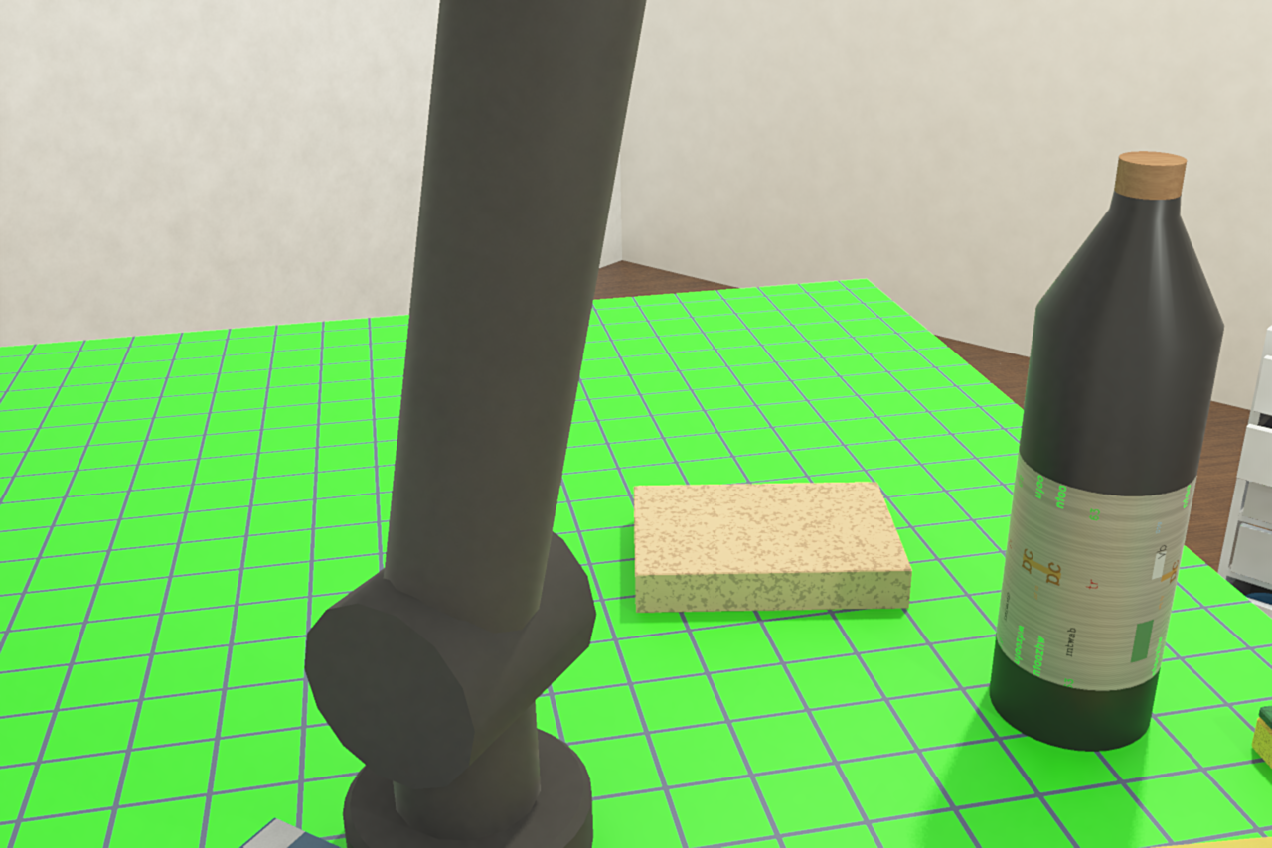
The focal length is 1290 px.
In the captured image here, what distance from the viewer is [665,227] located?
13.303 feet

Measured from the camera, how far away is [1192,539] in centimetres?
250.9

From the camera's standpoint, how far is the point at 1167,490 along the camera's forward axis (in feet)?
2.067

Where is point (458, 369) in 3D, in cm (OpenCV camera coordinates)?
(-6.6, -2.0, 47.6)

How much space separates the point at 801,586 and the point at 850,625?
38 millimetres

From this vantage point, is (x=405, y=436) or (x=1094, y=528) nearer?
(x=405, y=436)

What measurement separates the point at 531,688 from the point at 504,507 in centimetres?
10.0

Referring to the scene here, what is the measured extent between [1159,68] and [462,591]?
113.02 inches

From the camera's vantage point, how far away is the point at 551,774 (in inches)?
24.74

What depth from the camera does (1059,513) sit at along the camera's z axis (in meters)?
0.647

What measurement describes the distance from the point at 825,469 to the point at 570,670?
0.323 m

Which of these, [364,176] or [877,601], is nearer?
[877,601]

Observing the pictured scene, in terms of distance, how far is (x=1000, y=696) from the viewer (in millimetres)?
719

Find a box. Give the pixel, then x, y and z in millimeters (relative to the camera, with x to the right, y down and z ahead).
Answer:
(767, 548), at (86, 81, 837)

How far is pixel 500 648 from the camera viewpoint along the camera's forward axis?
541 millimetres

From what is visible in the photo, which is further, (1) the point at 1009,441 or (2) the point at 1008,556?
(1) the point at 1009,441

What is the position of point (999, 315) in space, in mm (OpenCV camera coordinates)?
(962, -288, 3408)

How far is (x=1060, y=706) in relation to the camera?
686mm
